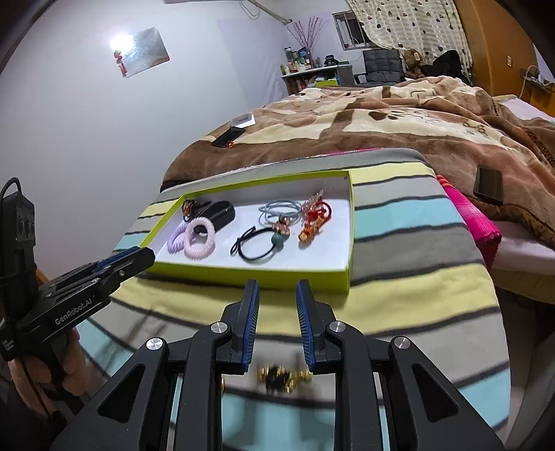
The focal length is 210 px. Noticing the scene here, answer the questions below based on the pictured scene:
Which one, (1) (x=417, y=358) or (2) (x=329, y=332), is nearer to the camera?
(1) (x=417, y=358)

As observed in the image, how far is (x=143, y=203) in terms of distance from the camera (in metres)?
1.368

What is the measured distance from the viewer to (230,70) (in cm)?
156.8

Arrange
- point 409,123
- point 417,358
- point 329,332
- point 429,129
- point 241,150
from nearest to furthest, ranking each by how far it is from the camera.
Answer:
point 417,358 < point 329,332 < point 429,129 < point 409,123 < point 241,150

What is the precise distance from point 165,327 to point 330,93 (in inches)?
60.76

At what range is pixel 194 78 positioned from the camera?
4.418 ft

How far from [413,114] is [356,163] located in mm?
585

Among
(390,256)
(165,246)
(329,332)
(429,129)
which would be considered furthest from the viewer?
(429,129)

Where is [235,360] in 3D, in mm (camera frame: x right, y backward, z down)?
(-14, -65, 45)

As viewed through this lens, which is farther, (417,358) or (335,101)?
(335,101)

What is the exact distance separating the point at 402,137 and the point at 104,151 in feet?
5.403

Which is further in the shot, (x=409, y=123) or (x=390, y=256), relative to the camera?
(x=409, y=123)

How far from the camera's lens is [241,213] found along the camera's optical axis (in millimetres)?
301

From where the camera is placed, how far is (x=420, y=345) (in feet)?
0.364

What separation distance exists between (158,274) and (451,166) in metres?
0.594

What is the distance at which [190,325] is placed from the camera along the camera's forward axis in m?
0.184

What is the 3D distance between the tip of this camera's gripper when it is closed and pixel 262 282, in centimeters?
5.7

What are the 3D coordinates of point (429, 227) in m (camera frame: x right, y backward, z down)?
(0.158, -0.179, -0.005)

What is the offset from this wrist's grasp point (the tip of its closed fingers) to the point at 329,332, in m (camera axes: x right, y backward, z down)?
(0.019, 0.055, 0.002)

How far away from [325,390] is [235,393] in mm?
67

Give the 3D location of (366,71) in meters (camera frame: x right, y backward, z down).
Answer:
(1.013, -1.716, -1.807)

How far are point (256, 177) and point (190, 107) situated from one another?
1554 millimetres

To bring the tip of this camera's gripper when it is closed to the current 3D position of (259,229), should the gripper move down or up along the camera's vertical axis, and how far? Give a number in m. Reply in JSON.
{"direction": "up", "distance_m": 0.041}

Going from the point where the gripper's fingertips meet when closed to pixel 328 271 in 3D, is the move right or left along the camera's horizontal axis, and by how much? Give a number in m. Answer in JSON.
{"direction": "right", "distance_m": 0.037}

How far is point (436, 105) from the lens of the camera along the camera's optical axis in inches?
23.45

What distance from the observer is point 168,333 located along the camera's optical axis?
0.182 meters

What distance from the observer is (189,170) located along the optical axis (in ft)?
2.513
